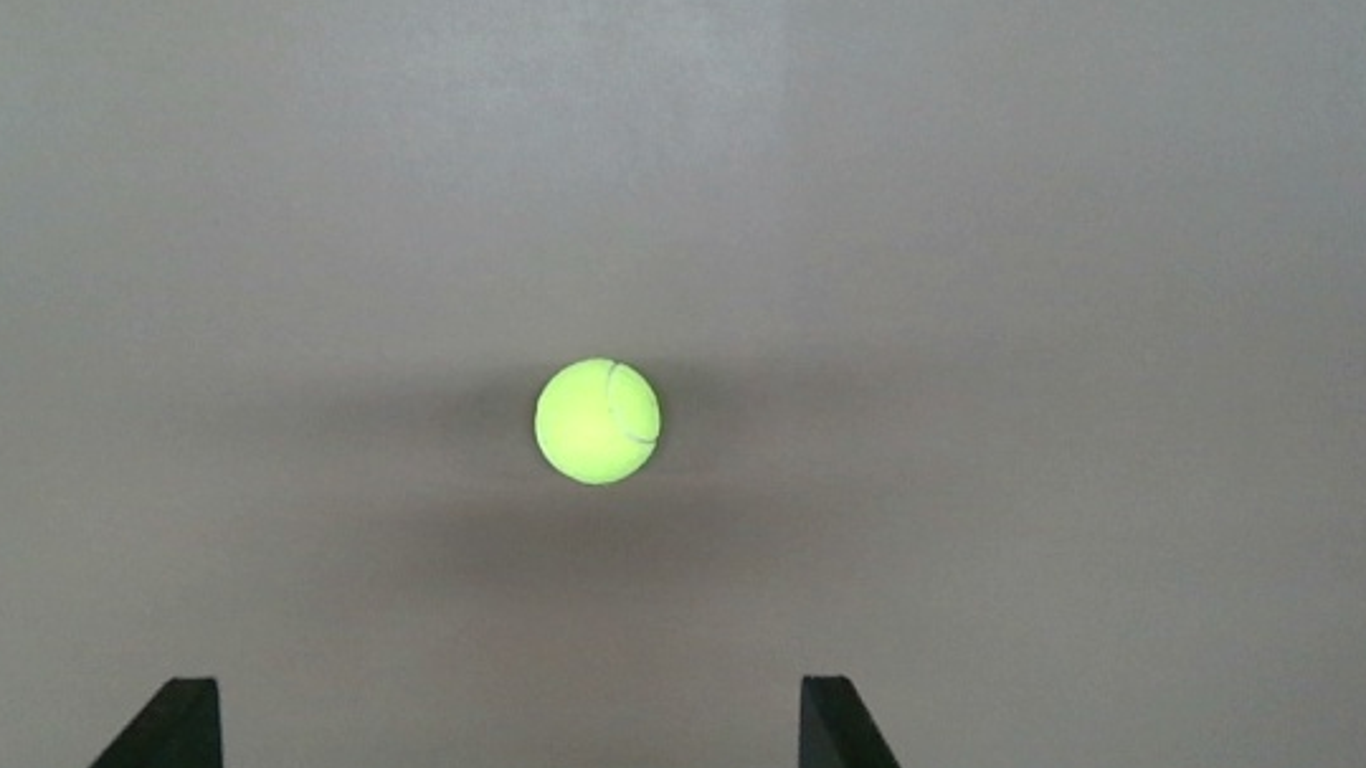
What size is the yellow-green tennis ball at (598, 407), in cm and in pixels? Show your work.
Real size: about 6.4 cm
Edges: (598, 358), (598, 482)
Apparent size = 482 - 358 = 124 px
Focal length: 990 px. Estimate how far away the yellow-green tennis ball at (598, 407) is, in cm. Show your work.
Depth = focal length * real size / apparent size = 990 * 6.4 / 124 = 51.1 cm
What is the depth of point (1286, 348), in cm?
54.2
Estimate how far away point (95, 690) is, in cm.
58.4
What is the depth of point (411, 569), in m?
0.57
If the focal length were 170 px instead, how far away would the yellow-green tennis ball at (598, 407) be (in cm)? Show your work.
Depth = focal length * real size / apparent size = 170 * 6.4 / 124 = 8.8 cm
